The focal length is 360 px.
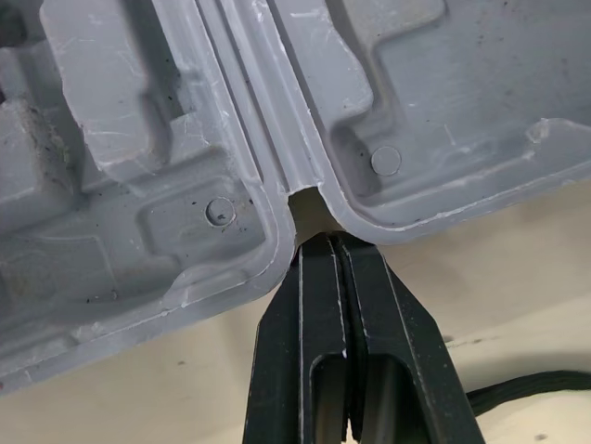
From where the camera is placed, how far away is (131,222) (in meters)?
0.104

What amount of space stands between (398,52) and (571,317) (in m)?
0.092

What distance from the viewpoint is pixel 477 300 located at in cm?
10.6

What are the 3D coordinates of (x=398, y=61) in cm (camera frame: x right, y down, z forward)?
(2.7, -4.2, 9.5)

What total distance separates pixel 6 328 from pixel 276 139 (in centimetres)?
8.9

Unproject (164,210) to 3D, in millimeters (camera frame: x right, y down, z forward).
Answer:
(-37, -3, 104)

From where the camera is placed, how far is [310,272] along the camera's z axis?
0.078 metres

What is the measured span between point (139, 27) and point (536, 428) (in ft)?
0.532

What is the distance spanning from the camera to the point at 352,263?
79 millimetres

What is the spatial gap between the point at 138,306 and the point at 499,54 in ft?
0.373

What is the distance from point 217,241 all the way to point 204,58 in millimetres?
47

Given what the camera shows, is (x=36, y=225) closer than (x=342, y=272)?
No

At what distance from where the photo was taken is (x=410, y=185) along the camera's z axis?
0.095 meters

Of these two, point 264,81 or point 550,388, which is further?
point 550,388

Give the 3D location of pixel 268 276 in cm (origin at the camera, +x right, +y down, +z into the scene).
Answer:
(-0.6, 1.2, 8.3)

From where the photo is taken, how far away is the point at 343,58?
9.2 cm

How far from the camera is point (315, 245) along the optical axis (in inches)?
3.48

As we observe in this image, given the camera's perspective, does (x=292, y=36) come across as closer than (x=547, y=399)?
Yes

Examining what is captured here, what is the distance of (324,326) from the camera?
0.206 ft

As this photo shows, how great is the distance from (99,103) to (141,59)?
0.015 metres

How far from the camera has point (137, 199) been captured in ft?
0.338
